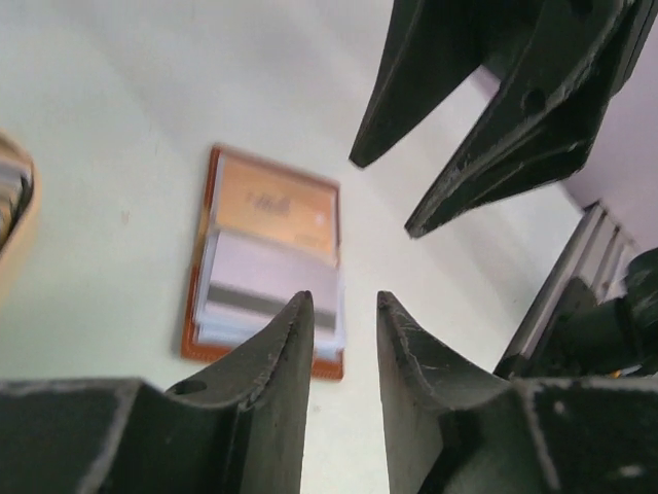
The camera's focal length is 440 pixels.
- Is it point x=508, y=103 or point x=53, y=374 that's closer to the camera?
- Point x=508, y=103.
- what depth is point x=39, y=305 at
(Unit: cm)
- 22.3 centimetres.
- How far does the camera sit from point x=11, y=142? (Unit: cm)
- 20.6 centimetres.
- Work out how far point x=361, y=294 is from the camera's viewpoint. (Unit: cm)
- 32.9 centimetres.
